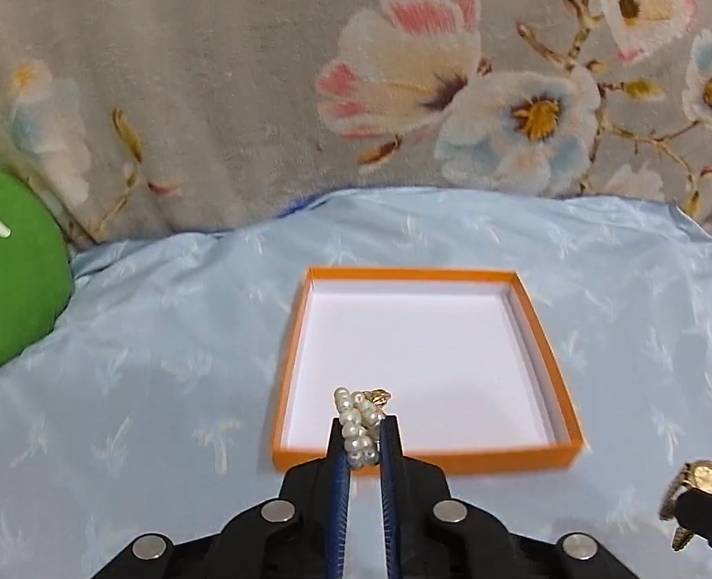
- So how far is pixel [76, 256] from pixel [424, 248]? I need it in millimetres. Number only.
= 448
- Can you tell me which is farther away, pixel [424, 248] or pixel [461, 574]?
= pixel [424, 248]
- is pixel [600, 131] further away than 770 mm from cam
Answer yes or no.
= no
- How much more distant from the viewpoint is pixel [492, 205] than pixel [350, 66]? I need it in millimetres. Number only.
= 91
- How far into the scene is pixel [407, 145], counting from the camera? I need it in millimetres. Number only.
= 477
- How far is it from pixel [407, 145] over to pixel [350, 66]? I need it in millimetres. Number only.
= 119
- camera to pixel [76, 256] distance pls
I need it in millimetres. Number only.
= 477
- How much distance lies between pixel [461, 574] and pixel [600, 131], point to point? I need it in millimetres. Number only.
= 573
